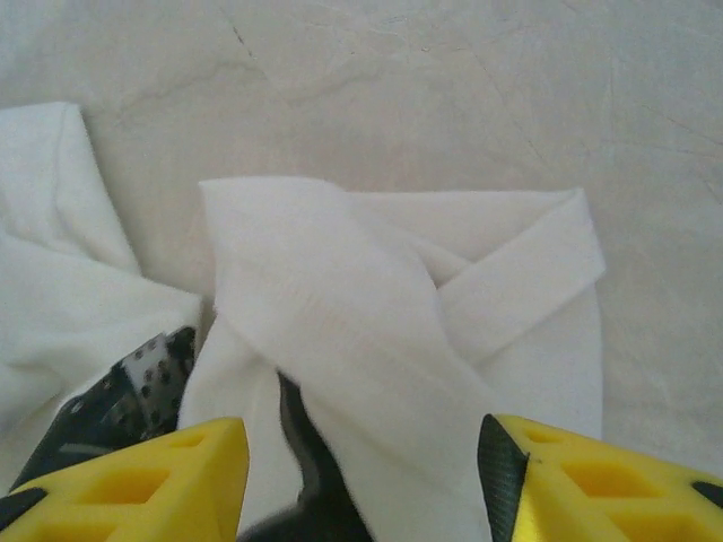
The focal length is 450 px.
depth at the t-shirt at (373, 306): 4.5 inches.
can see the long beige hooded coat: Nope.
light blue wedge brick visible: Nope.
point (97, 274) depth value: 7.3 inches.
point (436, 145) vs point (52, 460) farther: Point (436, 145).
